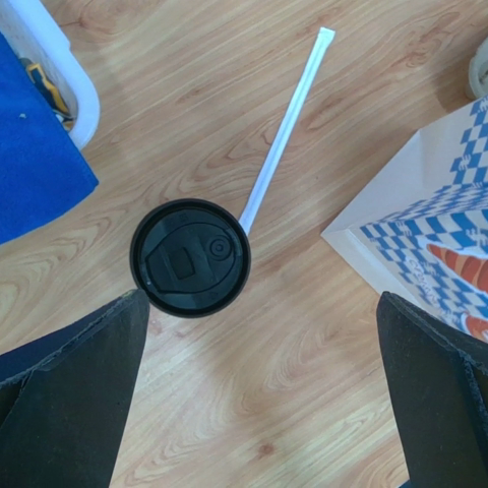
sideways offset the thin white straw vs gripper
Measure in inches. right by 2.3
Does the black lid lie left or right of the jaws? left
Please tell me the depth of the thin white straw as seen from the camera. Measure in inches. 17.1
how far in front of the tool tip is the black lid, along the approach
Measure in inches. 4.7
